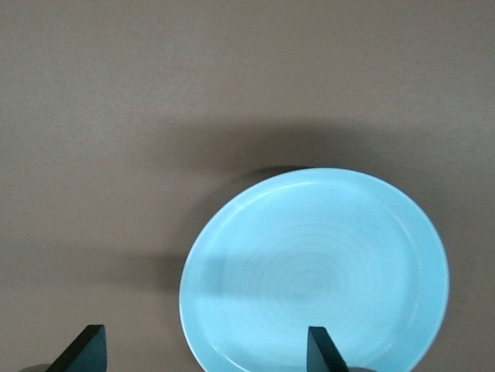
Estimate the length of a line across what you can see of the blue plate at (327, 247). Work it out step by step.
Real span ≈ 18.5 cm
Opposite edges: (183, 328), (442, 246)
Span in the image = √((442 − 183)² + (328 − 246)²) = 272 px
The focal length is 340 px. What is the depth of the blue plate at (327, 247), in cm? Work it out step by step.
Depth = focal length × real span / span in the image = 340 × 18.5 / 272 = 23.1 cm
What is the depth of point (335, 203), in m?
0.236
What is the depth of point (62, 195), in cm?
23.4
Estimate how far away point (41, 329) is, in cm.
25.8
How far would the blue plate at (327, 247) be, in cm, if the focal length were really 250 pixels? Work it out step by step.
Depth = focal length × real span / span in the image = 250 × 18.5 / 272 = 17.0 cm
